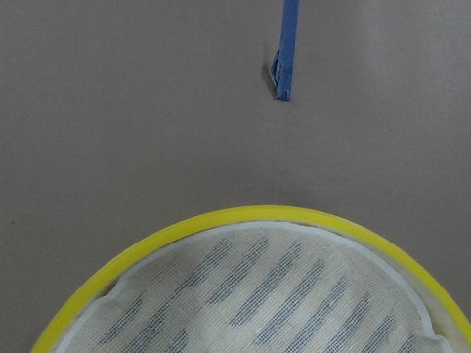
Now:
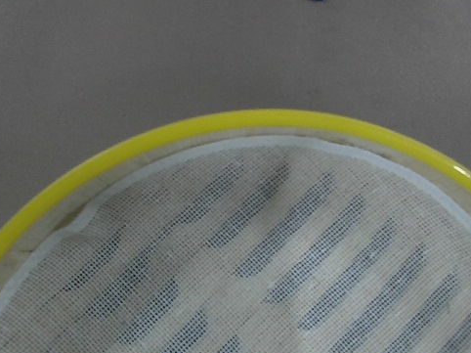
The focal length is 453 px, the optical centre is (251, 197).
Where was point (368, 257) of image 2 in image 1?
[329, 305]
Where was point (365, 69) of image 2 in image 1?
[322, 154]
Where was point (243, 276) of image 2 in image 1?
[237, 325]
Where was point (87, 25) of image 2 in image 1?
[104, 124]
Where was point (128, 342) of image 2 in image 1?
out of view
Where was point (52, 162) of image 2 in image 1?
[80, 236]
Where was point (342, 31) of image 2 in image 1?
[304, 124]
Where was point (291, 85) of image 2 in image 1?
[266, 168]
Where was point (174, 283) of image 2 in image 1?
[186, 331]
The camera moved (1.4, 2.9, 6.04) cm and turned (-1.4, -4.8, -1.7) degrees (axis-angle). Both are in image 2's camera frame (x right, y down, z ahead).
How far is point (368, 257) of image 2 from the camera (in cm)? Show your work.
Same point in image 1: (329, 305)
Lens distortion: small
Corrected for the turn = (329, 305) rotated by (1.4, 4.8, 1.7) degrees = (365, 298)
Shift in y = 298 - 257 = 41 px
Pixels from centre = 298 - 197 = 101 px
Depth = (focal length * move down - pixels from centre * move ahead) / shift = (453 * 2.9 - 101 * 6.04) / 41 = (1313.7 - 610.04) / 41 = 703.66 / 41 = 17.2 cm
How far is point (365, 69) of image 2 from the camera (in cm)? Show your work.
Same point in image 1: (322, 154)
Lens distortion: small
Corrected for the turn = (322, 154) rotated by (1.4, 4.8, 1.7) degrees = (363, 145)
Shift in y = 145 - 69 = 76 px
Pixels from centre = 145 - 197 = -52 px
Depth = (focal length * move down - pixels from centre * move ahead) / shift = (453 * 2.9 - (-52) * 6.04) / 76 = (1313.7 - (-314.08)) / 76 = 1627.78 / 76 = 21.4 cm
